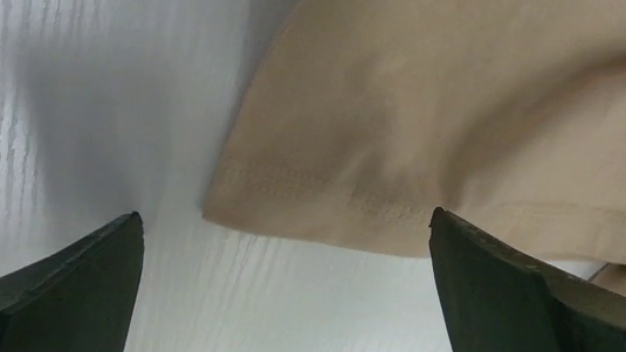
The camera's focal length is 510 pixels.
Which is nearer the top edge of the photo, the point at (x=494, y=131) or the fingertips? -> the point at (x=494, y=131)
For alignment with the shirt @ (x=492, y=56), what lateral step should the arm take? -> right 6.7 cm
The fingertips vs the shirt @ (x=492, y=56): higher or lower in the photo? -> lower
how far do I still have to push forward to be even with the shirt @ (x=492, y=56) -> 5.0 cm
